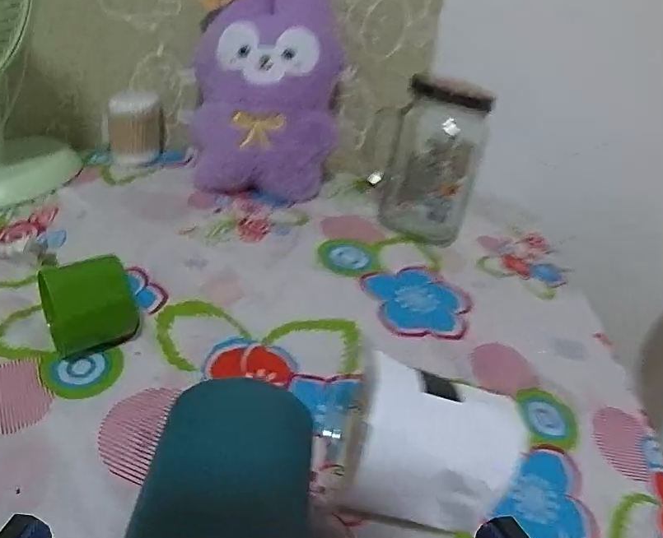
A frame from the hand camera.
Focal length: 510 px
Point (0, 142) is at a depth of 17.1 inches.
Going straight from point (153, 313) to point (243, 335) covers 2.4 inches.
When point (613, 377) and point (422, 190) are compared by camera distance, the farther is point (422, 190).
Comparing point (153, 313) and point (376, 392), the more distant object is point (153, 313).
